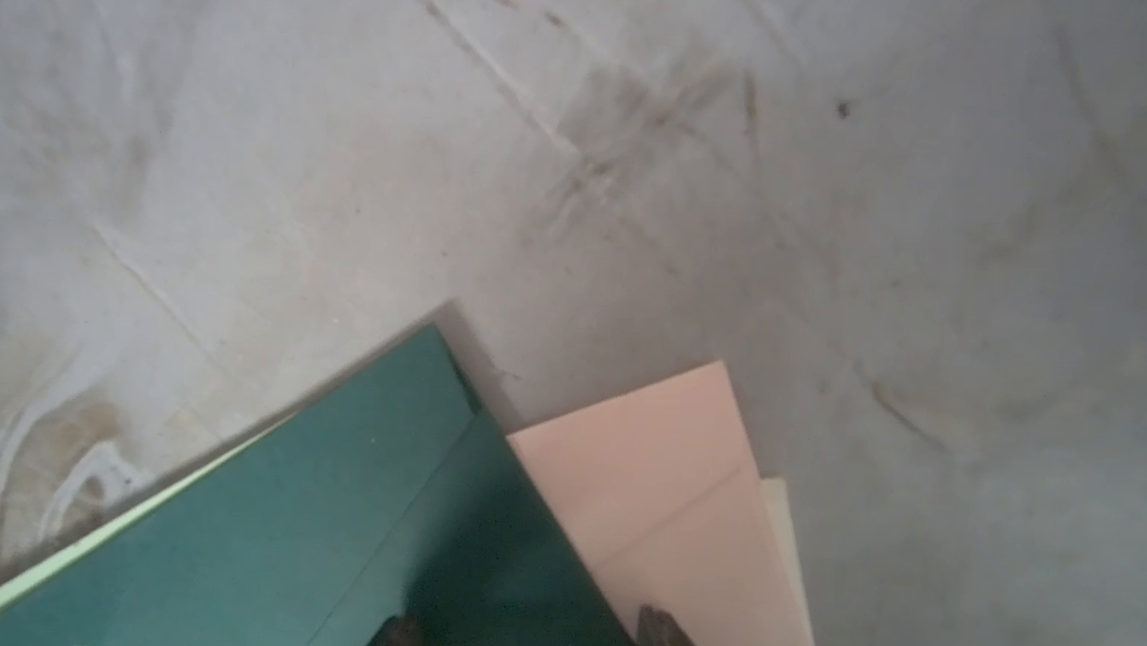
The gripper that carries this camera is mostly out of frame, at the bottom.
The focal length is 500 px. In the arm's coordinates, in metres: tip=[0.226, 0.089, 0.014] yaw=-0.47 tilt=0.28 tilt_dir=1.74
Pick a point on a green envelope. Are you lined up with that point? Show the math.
Green envelope: at (379, 512)
Spot straight below the gripper: (531, 638)
Offset right in the picture: about -0.028 m
Offset up in the picture: about 0.024 m
Picture right, in the arm's axes = (cos(yaw), sin(yaw)) = (cos(-0.47), sin(-0.47)) = (0.892, -0.453)
Picture up, in the arm's axes = (-sin(yaw), cos(yaw)) = (0.453, 0.892)
Move = offset right * picture right + offset up * picture up = -0.028 * (0.892, -0.453) + 0.024 * (0.453, 0.892) = (-0.014, 0.034) m
Goal = tip + move = (0.226, 0.089) + (-0.014, 0.034) = (0.212, 0.123) m
Length of the move = sqrt((-0.014)^2 + 0.034^2) = 0.037 m
Lined up (within 0.02 m)? 0.037 >= 0.02, so no
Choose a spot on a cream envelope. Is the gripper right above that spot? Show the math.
Cream envelope: at (679, 530)
Spot straight below the gripper: (531, 638)
Offset right in the picture: about 0.027 m
Offset up in the picture: about 0.023 m
Picture right, in the arm's axes = (cos(yaw), sin(yaw)) = (cos(-0.47), sin(-0.47)) = (0.892, -0.453)
Picture up, in the arm's axes = (-sin(yaw), cos(yaw)) = (0.453, 0.892)
Move = offset right * picture right + offset up * picture up = 0.027 * (0.892, -0.453) + 0.023 * (0.453, 0.892) = (0.035, 0.008) m
Goal = tip + move = (0.226, 0.089) + (0.035, 0.008) = (0.261, 0.097) m
Length of the move = sqrt(0.035^2 + 0.008^2) = 0.036 m
Lined up (within 0.02 m)? 0.036 >= 0.02, so no
